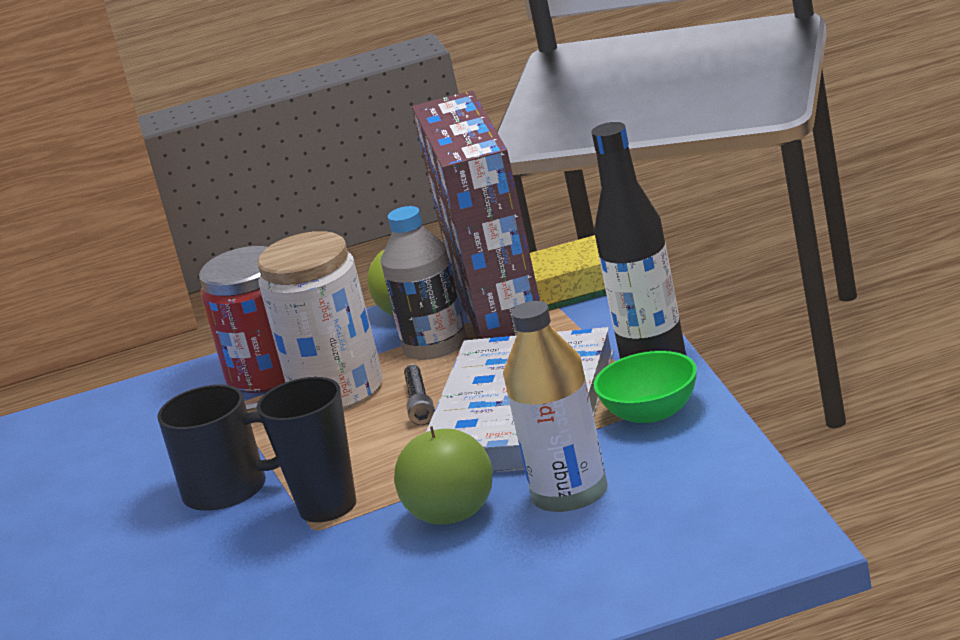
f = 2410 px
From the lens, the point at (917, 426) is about 329 centimeters away.
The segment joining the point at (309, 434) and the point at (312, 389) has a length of 7 centimeters.
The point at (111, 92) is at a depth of 385 centimeters.
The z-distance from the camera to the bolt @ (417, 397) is 217 centimeters.
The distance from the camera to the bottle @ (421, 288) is 226 centimeters.
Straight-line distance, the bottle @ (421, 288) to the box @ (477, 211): 10 centimeters.
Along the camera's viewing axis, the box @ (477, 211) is 221 centimeters out.
